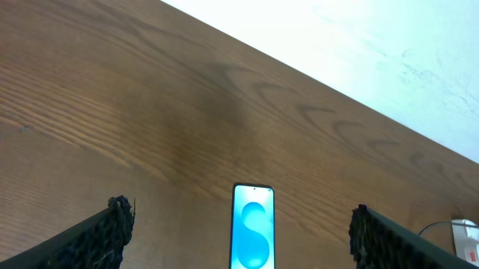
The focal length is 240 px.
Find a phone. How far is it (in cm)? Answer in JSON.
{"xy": [251, 241], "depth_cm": 38.9}
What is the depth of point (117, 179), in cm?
36.2
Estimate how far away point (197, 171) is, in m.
0.409
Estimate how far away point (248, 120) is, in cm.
48.2
